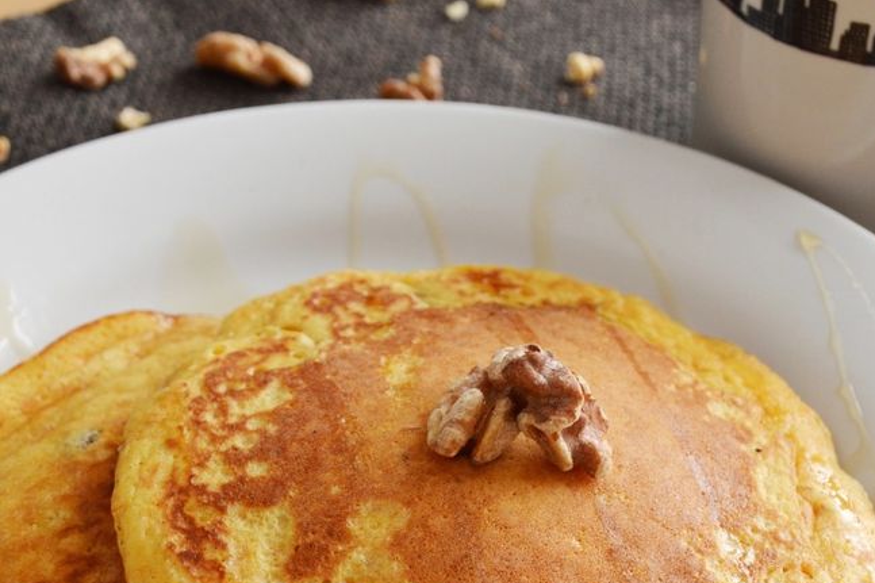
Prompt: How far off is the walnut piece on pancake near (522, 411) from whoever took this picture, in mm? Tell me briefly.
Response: Around 340 millimeters.

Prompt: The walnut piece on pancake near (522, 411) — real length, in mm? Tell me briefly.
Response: About 27 millimeters.

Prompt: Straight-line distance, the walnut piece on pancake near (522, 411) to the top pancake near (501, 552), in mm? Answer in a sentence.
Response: I get 23 millimeters.

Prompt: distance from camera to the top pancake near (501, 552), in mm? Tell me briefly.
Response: About 334 millimeters from the camera.

